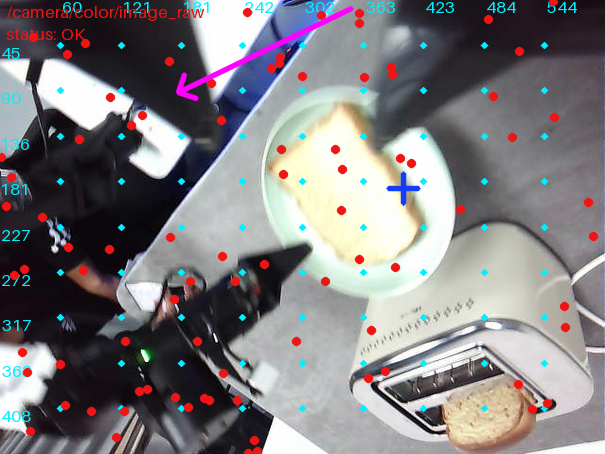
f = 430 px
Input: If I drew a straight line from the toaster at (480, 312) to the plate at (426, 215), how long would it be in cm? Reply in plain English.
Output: Somewhere around 10.6 centimetres.
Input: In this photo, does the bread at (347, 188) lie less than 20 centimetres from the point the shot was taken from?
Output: no
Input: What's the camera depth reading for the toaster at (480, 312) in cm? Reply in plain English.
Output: The toaster at (480, 312) sits about 42.0 centimetres away.
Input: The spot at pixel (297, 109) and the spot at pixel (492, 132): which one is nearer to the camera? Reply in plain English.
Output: The spot at pixel (297, 109) is in front.
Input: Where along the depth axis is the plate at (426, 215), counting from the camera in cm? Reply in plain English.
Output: The depth is 42.3 centimetres.
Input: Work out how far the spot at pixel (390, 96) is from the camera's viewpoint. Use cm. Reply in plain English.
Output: About 11.0 centimetres.
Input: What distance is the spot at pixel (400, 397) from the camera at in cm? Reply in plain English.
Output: Around 51.6 centimetres.
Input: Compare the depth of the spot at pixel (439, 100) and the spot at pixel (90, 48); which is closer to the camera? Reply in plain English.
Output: That's the spot at pixel (90, 48).
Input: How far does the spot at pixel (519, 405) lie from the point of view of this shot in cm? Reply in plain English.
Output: Approximately 43.5 centimetres.
